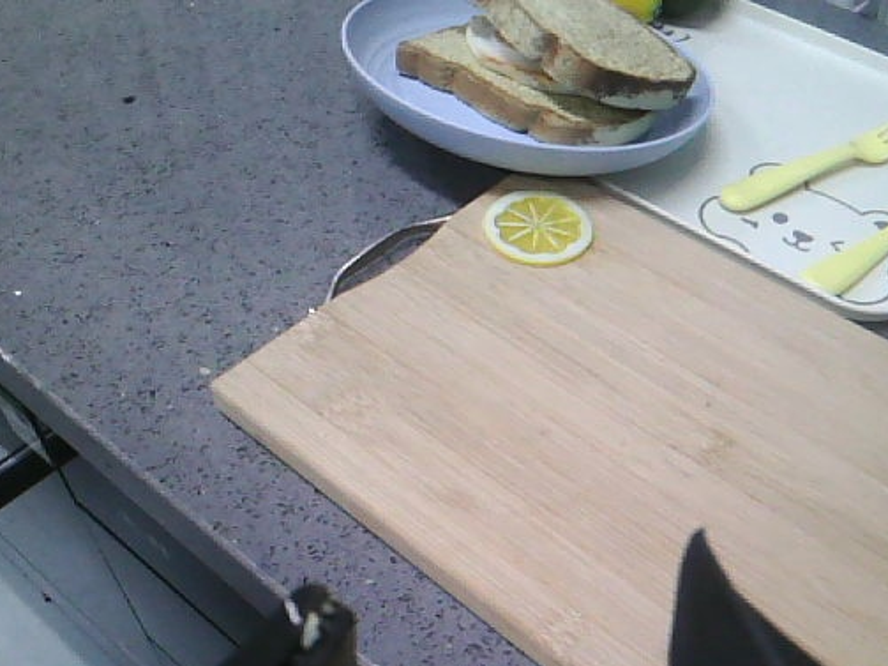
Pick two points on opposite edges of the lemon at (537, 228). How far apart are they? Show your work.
Actual size ≈ 5.7 cm
Opposite edges: (484, 228), (592, 228)
Size in pixels = 592 − 484 = 108 px
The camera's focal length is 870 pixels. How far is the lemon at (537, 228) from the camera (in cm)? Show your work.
Depth = focal length × actual size ÷ size in pixels = 870 × 5.7 ÷ 108 = 45.9 cm
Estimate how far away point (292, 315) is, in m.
0.431
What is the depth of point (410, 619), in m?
0.333
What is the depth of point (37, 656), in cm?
118.4
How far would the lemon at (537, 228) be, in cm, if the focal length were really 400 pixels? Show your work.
Depth = focal length × actual size ÷ size in pixels = 400 × 5.7 ÷ 108 = 21.1 cm
